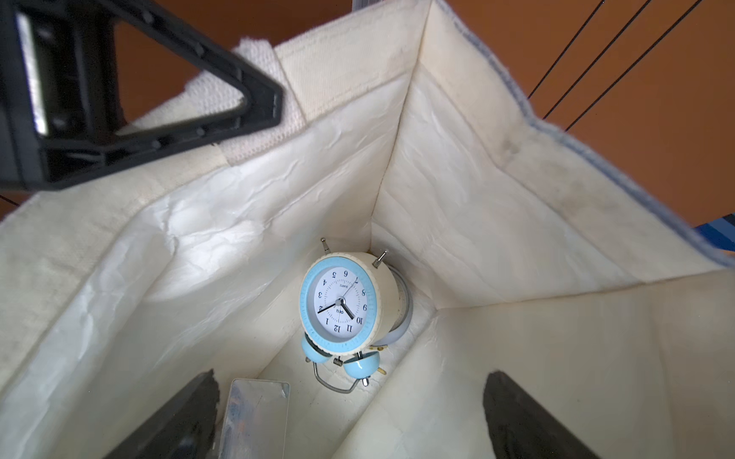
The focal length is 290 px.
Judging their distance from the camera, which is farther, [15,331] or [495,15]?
[495,15]

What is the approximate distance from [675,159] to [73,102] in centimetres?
59.4

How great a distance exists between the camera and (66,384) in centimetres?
10.3

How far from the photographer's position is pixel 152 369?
182 millimetres

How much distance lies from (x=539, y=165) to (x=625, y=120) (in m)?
0.426

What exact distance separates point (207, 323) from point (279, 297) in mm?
91

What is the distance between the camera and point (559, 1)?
0.384 m

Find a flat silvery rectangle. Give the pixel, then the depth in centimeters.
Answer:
[256,427], 26.6 centimeters

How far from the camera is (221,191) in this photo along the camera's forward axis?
0.406 feet

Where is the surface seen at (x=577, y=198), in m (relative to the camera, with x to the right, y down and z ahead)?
(0.082, -0.011, 0.117)

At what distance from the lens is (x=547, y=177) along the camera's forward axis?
120mm

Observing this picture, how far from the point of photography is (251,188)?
129 mm

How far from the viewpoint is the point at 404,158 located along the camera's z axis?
196mm

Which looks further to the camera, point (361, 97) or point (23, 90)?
point (361, 97)

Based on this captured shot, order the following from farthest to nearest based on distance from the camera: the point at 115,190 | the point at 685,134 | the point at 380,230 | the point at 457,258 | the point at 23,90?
the point at 685,134 → the point at 380,230 → the point at 457,258 → the point at 115,190 → the point at 23,90

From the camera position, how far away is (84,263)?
0.101m

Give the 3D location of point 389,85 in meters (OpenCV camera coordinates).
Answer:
(0.010, -0.066, 0.139)
